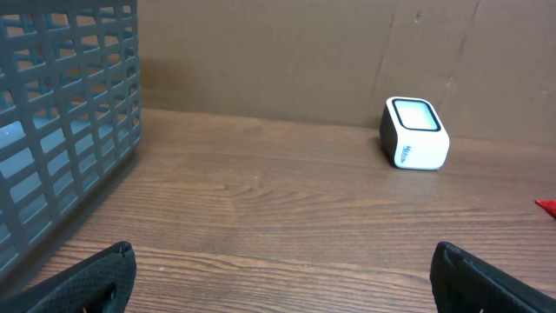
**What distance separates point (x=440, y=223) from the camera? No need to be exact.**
I'd say 36 cm.

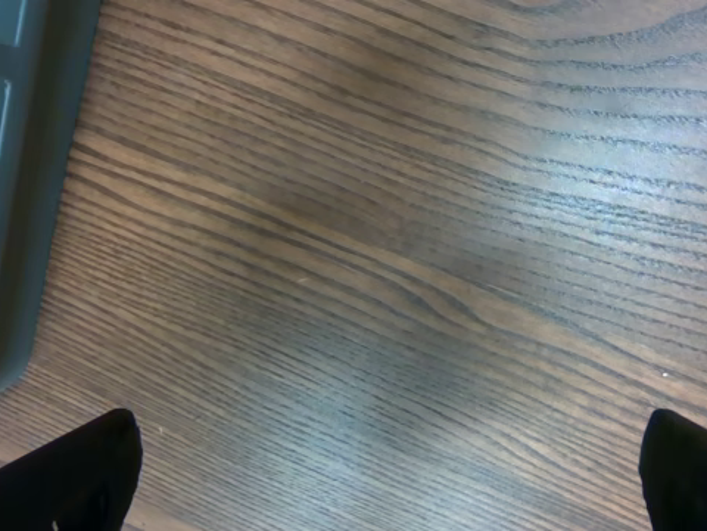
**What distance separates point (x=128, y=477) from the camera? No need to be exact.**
I'd say 10 cm.

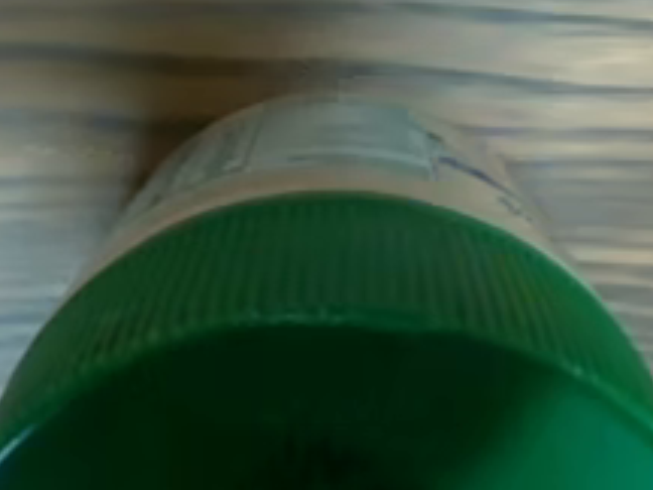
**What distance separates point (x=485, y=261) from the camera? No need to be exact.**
I'd say 8 cm.

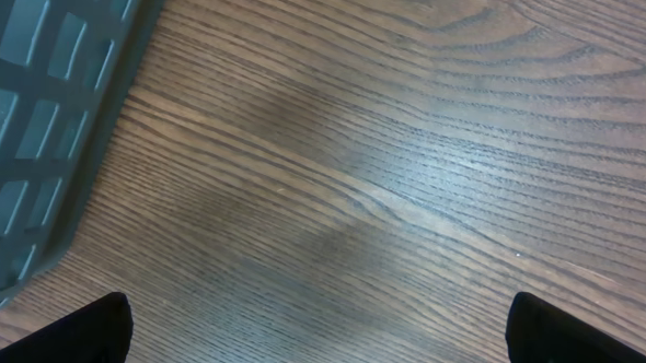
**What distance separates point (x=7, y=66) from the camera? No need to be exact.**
I'd say 12 cm.

